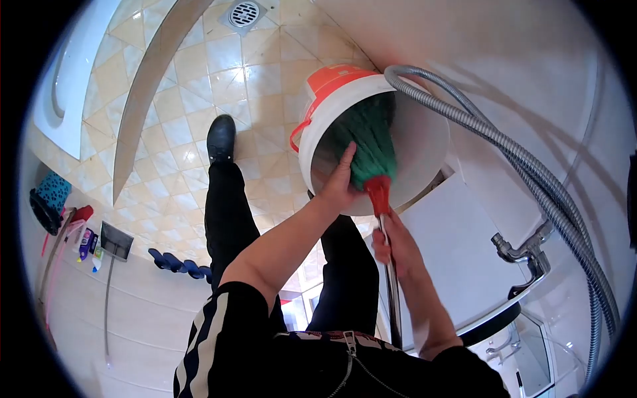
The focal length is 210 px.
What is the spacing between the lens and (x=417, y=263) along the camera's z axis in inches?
13.01

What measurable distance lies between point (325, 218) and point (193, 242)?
0.93 meters

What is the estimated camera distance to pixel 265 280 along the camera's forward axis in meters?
0.27

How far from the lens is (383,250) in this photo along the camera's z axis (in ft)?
1.15

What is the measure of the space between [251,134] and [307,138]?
37.9 cm

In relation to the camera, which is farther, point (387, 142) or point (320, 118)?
point (387, 142)

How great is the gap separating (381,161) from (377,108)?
0.550 ft

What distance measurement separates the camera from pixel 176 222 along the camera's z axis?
774 millimetres

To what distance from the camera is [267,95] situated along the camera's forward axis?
1.747ft

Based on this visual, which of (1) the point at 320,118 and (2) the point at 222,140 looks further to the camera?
(2) the point at 222,140

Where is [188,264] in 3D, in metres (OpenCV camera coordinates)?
(-0.902, 0.401, 1.024)

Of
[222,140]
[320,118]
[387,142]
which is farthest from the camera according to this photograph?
[222,140]

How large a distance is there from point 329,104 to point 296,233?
0.21m

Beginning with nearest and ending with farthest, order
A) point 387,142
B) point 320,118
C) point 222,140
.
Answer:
point 320,118 < point 387,142 < point 222,140

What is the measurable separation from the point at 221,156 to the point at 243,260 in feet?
1.37

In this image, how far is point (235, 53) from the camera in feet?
1.32

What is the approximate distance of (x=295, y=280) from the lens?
195.8cm

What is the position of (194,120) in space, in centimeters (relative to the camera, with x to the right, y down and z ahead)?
(-43.0, -25.4, 50.4)

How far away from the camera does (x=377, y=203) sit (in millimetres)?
391

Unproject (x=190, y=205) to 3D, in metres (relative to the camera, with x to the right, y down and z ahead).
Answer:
(-0.596, 0.017, 0.720)

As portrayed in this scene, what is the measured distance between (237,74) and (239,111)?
122 mm

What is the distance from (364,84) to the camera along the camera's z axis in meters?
0.28
